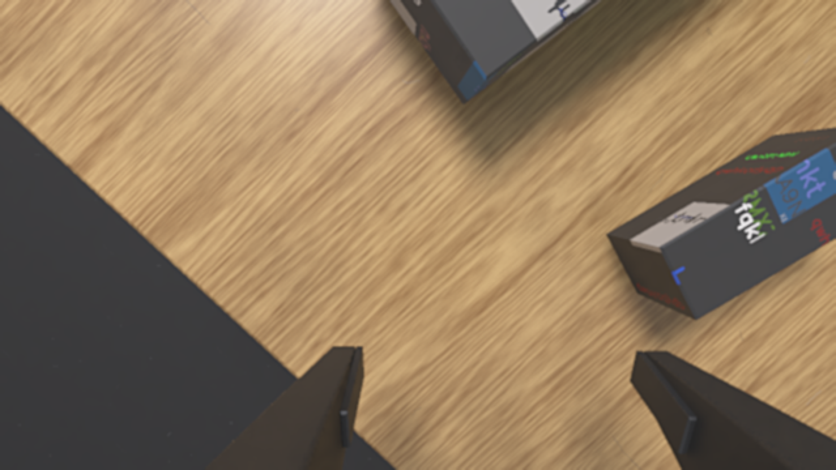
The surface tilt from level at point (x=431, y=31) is 90°.
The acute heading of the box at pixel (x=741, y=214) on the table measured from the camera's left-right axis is 31°.
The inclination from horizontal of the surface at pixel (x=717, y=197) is 90°.
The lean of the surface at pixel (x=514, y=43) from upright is 90°.
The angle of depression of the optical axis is 82°.
